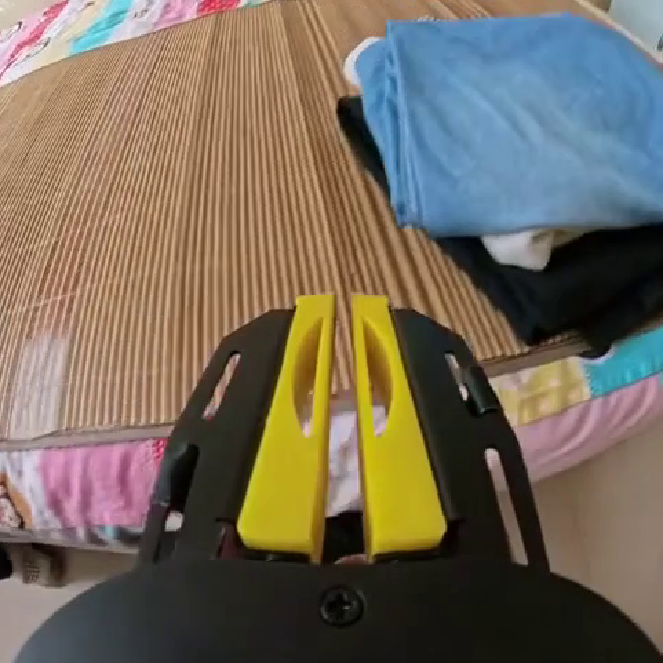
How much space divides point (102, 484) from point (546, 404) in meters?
0.359

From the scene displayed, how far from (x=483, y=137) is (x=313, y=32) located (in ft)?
1.617

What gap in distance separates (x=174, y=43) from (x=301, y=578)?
2.819ft

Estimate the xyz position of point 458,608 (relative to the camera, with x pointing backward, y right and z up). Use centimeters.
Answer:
(-4.5, 1.7, -3.9)

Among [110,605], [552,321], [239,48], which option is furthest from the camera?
[239,48]

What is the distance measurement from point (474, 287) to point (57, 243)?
1.473ft

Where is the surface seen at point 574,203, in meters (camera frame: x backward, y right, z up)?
(-0.235, 0.174, 0.090)

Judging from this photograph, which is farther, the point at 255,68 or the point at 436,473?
the point at 255,68

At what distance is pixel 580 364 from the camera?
0.282 m

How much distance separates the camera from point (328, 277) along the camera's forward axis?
0.333m

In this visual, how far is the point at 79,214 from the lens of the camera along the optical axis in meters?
0.393

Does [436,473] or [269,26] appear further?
[269,26]

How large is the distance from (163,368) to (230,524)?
266mm

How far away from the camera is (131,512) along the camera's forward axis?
26.9 cm

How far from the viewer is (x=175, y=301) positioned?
1.082 feet

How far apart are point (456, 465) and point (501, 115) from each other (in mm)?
306

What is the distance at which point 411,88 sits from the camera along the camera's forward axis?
285 mm

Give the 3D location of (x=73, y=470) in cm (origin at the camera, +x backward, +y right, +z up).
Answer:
(-26.9, -21.2, -11.6)

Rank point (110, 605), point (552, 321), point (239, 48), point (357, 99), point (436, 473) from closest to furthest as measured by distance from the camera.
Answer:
point (110, 605) < point (436, 473) < point (552, 321) < point (357, 99) < point (239, 48)

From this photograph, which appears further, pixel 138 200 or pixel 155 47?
pixel 155 47

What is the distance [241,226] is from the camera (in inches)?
14.32

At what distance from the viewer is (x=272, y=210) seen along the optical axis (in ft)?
1.216

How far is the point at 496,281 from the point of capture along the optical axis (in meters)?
0.296
